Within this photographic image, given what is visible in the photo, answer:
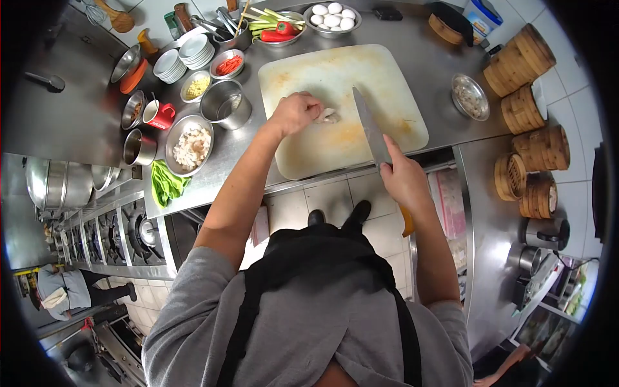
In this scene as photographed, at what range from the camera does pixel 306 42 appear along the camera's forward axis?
20.73 inches

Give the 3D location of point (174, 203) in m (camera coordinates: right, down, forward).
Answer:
(-0.395, 0.032, 0.507)

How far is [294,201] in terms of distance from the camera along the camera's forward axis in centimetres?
133.1

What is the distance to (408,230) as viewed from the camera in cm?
35.3

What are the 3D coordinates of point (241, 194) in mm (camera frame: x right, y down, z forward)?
(-104, 3, 311)

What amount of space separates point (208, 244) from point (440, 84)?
0.817 meters

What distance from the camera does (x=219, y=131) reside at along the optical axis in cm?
50.7

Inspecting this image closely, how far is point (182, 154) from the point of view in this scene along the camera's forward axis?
0.467 m

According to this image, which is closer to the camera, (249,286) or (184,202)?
(249,286)

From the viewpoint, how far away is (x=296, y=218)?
132.1cm

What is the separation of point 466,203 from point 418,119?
304 mm

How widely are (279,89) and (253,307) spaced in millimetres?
477

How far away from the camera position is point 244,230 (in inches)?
12.24

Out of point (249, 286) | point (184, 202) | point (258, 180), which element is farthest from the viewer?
point (184, 202)

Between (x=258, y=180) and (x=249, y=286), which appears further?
(x=258, y=180)

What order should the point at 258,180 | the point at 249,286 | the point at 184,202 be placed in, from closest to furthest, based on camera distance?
1. the point at 249,286
2. the point at 258,180
3. the point at 184,202

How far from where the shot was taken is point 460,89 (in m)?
0.440

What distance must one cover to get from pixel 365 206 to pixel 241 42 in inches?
46.49

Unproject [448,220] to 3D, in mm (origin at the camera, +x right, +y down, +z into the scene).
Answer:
(589, 117, 657)

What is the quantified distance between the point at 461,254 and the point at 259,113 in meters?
0.980

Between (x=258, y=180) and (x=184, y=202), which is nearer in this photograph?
(x=258, y=180)

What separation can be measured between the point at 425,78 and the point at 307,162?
1.693 feet

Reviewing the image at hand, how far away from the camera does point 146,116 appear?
0.431 meters
